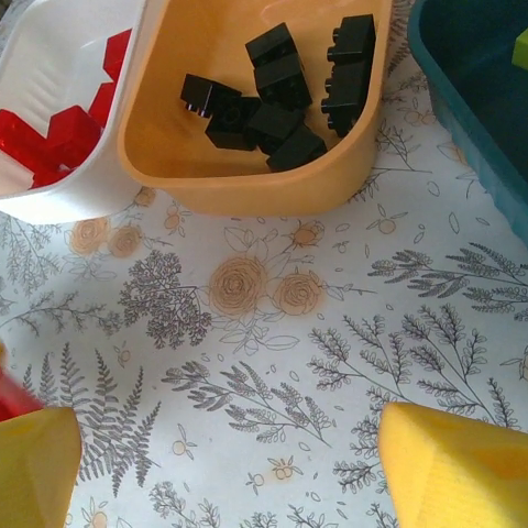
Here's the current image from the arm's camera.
**Question:** Is it a move to the right to line the TCP up with the orange container near (x=166, y=151)? Return a boolean.
**Answer:** false

**Question:** In the gripper's frame of reference, is the orange container near (x=166, y=151) up or down from the jaws' axis, and how much? Give it in millimeters.
**Answer:** Estimate: 13 millimetres up.

**Question:** How much does the wrist need to advance for the fingertips to be even with the orange container near (x=166, y=151)? Give it in millimeters.
**Answer:** It's 250 millimetres.

